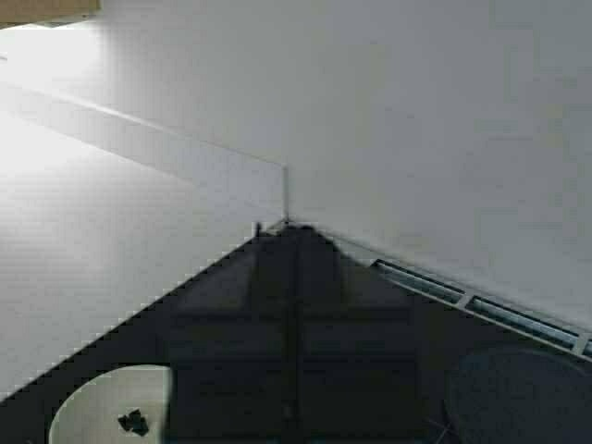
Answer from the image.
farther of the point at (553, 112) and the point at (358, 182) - The point at (358, 182)
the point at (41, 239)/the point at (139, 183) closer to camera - The point at (41, 239)
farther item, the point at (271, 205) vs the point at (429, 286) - The point at (271, 205)
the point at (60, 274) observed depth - 94 centimetres
